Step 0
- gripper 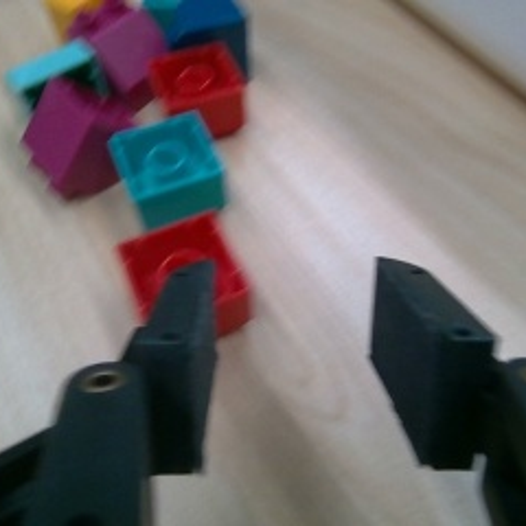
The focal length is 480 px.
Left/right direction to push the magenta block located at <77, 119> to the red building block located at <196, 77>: right.
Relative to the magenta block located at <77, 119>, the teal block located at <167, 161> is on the right in the image.
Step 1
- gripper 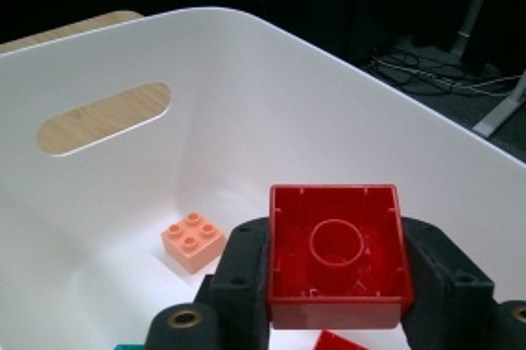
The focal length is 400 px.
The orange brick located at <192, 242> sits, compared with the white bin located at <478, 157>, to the left in the photo.
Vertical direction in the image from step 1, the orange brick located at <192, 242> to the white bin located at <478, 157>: up.
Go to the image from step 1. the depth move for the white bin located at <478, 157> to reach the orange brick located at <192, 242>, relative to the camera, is farther
